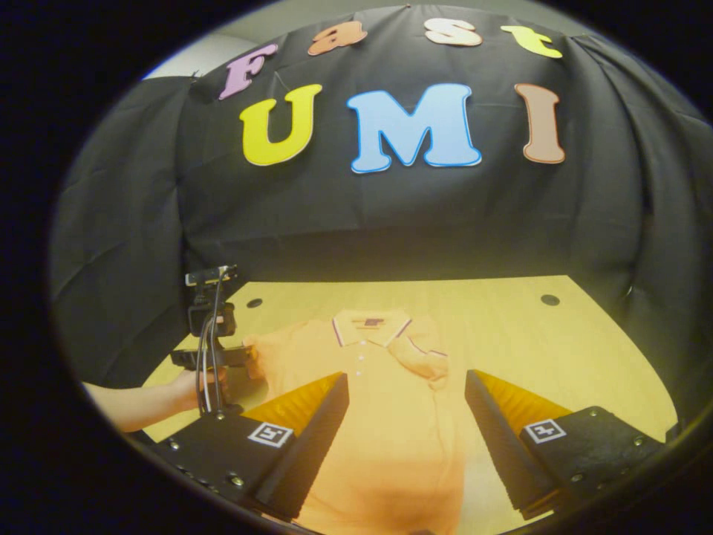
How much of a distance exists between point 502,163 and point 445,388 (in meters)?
0.609

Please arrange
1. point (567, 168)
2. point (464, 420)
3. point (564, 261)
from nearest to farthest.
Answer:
point (464, 420), point (567, 168), point (564, 261)

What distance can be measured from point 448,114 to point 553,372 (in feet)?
2.335

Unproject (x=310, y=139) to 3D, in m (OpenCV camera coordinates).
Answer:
(-0.157, -0.423, 0.602)

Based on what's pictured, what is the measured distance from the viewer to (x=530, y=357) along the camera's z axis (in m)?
0.312

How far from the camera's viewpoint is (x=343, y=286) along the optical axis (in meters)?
0.707

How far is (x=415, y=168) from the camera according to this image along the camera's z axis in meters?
0.561

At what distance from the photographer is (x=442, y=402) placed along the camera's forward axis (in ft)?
0.934

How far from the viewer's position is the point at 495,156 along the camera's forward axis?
0.481 meters

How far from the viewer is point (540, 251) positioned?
54.6cm

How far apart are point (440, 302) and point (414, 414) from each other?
335 millimetres

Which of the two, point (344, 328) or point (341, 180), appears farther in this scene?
point (341, 180)

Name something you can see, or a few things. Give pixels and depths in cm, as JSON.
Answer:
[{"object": "shirt", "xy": [382, 416], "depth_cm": 28.2}]

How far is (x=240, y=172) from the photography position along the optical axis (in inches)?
27.38

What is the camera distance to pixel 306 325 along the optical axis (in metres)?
0.526

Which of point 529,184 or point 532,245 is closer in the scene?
point 529,184

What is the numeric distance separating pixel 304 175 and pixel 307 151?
8.6 centimetres

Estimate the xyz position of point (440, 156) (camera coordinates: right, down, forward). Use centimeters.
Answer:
(20.4, -33.2, 52.9)
